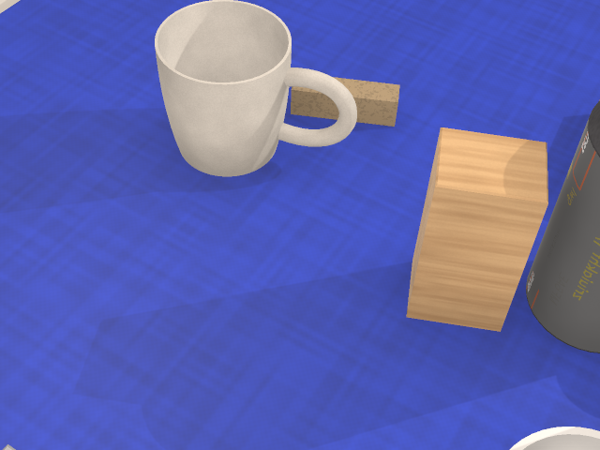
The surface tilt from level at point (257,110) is 88 deg.
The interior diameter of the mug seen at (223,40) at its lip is 0.07 metres.
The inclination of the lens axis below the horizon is 50 deg.
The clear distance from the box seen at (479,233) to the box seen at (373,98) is 0.10 metres.
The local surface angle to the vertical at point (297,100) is 0 deg.
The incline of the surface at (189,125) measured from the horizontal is 86 deg.
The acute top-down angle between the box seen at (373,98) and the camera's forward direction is 84 deg.
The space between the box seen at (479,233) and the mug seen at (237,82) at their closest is 0.07 metres.
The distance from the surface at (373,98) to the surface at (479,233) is 0.16 metres.
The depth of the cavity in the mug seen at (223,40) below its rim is 0.07 metres.
